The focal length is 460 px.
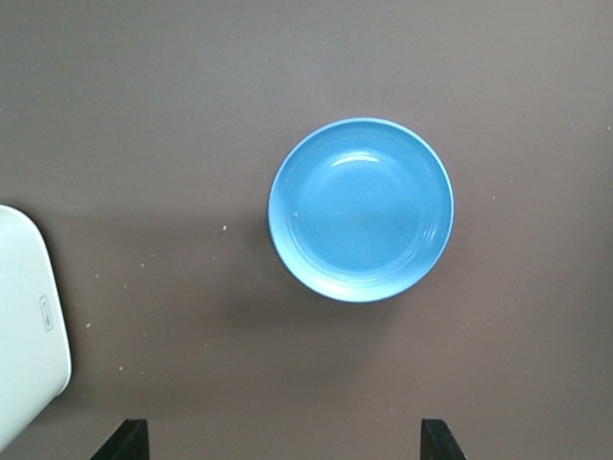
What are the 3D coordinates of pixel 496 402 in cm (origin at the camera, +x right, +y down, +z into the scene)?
(24.4, 22.0, 57.2)

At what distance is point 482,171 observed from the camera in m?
0.514

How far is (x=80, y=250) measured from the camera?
0.518 meters

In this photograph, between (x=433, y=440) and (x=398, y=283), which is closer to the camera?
(x=433, y=440)

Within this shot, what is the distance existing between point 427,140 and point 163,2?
1.002ft

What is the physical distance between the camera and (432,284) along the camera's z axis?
1.766 ft

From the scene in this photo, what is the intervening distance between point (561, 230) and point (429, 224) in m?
0.164

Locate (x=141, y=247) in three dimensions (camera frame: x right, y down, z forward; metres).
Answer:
(-0.185, 0.020, 0.520)

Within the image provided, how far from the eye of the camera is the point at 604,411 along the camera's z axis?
0.579m

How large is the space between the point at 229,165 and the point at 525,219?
34.2cm

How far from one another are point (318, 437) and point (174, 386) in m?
0.192

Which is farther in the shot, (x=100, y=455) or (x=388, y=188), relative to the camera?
(x=388, y=188)

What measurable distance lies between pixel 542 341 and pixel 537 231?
14.1cm

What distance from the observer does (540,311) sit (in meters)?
0.549

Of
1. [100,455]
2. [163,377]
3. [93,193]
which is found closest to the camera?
[100,455]

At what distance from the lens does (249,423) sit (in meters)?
0.568

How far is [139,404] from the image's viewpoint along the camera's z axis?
1.831 ft

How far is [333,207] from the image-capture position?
0.511 metres

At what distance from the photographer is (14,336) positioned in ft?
1.413

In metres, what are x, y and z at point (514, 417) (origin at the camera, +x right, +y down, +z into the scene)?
(0.270, 0.243, 0.577)

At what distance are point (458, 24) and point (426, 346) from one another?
36.2 cm

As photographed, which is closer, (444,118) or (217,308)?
(444,118)

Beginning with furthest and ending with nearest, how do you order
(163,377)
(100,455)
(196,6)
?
1. (163,377)
2. (196,6)
3. (100,455)
